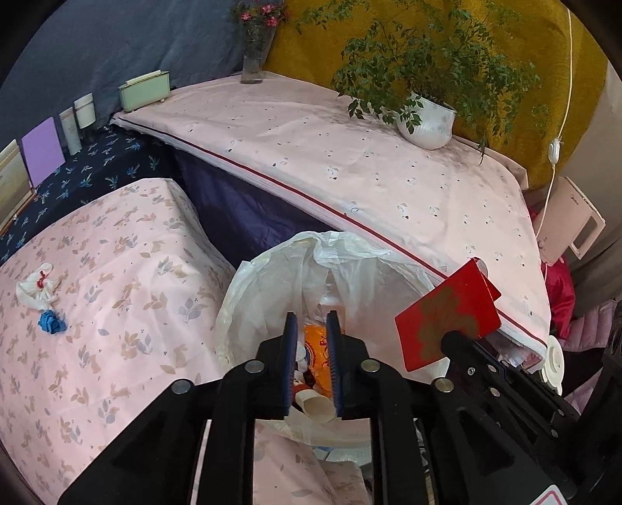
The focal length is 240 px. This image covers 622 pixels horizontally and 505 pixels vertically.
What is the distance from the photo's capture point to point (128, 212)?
0.310m

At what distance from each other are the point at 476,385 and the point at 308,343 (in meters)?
0.310

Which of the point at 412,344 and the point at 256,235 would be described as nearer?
the point at 412,344

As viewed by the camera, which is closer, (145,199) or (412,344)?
(412,344)

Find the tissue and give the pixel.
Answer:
(37, 285)

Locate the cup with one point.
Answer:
(315, 404)

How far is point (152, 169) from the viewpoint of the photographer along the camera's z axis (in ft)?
2.039

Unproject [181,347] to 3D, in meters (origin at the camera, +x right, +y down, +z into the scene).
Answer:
(-0.134, 0.088, 0.209)

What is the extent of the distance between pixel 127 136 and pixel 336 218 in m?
0.803

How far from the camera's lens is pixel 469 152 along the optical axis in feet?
2.081

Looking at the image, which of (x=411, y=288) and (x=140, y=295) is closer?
(x=140, y=295)

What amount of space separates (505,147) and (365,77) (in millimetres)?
562

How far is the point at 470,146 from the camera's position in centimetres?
65.4

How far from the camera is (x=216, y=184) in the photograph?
68.6 cm

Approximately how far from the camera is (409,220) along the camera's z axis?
1.093 feet

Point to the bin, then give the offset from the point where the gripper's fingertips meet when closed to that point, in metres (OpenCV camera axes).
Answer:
(249, 295), offset (-0.073, 0.006, 0.143)

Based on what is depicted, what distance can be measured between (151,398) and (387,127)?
0.784 m

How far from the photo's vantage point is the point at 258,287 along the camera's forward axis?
0.293 m

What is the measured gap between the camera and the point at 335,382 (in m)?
0.075

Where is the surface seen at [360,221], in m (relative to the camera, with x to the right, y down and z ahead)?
(0.066, -0.054, 0.324)
